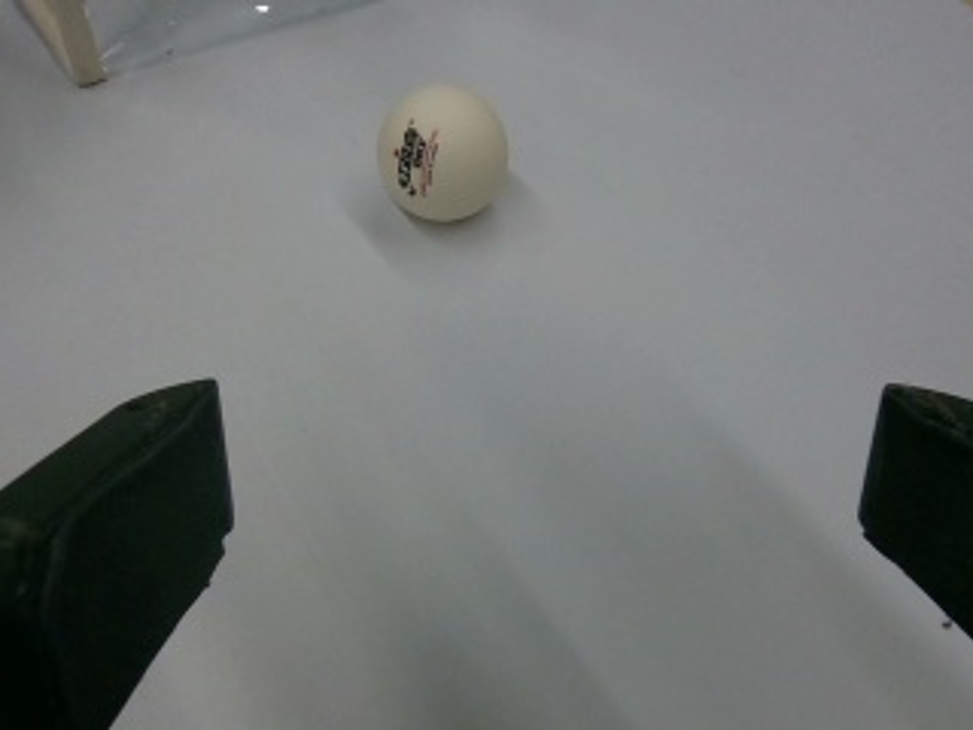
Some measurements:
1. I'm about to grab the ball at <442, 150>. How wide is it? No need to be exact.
4 cm
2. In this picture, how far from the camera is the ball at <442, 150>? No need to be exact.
18 cm
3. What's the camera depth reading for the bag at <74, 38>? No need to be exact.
22 cm
